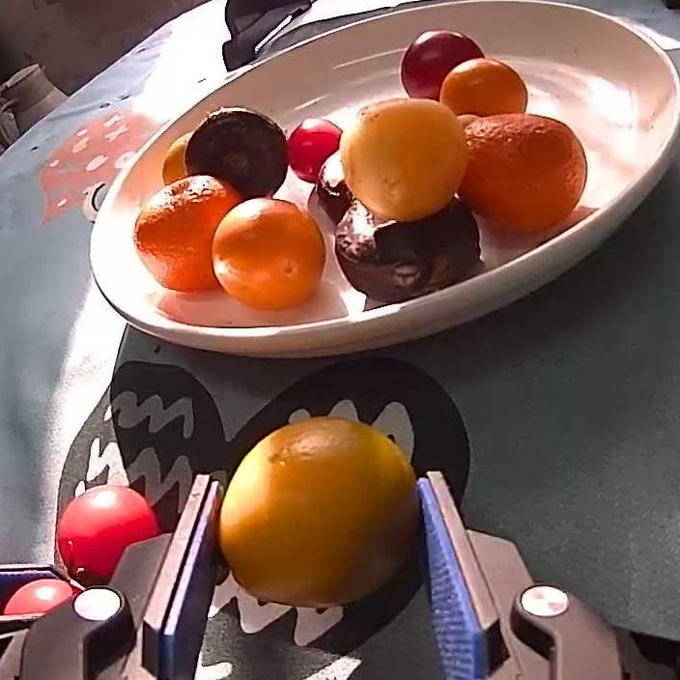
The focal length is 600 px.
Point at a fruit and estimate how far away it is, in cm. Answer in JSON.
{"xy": [318, 514], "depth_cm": 10.2}
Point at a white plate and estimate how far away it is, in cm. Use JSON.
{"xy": [591, 73], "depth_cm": 23.2}
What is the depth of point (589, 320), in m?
0.16
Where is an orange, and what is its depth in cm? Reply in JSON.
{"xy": [269, 243], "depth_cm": 18.3}
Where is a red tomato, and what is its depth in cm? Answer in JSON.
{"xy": [102, 523], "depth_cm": 15.1}
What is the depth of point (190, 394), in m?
0.20
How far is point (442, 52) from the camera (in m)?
0.24
